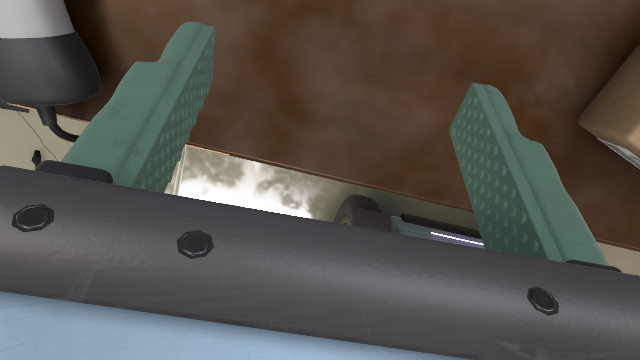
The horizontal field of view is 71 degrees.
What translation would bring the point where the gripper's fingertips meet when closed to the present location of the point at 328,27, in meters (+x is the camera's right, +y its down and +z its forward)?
(-0.002, -0.047, 0.087)

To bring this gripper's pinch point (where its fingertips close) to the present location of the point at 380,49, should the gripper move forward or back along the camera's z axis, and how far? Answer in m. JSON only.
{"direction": "forward", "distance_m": 0.092}

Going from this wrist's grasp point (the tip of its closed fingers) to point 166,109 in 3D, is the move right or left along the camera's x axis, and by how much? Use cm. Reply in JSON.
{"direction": "left", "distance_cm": 4.2}

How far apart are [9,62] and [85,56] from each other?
0.03 meters

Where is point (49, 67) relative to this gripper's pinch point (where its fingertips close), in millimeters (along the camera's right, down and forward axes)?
(-127, -18, 52)

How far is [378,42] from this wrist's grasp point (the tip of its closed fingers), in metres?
0.10

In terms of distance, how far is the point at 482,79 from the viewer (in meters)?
0.25

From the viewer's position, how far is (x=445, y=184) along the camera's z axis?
26.9 centimetres

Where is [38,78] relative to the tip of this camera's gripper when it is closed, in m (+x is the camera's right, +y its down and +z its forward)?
(-0.132, -0.013, 0.052)

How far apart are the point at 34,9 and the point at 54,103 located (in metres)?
0.04

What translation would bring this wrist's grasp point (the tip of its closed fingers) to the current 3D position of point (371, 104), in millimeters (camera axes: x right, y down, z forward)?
(22, -10, 102)

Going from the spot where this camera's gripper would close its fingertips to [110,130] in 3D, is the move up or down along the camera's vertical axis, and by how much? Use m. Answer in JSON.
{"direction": "down", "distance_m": 0.022}

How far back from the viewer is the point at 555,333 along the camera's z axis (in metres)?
0.06

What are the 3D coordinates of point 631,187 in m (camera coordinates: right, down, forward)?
(0.191, 0.005, 0.276)

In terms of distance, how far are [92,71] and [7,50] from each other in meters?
0.03

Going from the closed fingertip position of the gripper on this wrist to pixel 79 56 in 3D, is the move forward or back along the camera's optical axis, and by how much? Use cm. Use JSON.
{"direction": "forward", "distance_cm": 6.3}

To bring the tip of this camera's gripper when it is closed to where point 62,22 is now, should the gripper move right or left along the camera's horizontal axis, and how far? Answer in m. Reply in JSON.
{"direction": "left", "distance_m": 0.125}

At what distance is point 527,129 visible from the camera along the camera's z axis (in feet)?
0.85

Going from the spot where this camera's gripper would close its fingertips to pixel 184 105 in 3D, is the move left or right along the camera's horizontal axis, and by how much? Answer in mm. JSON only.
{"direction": "left", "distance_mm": 40}

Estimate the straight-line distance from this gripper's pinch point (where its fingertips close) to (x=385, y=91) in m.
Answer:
0.10
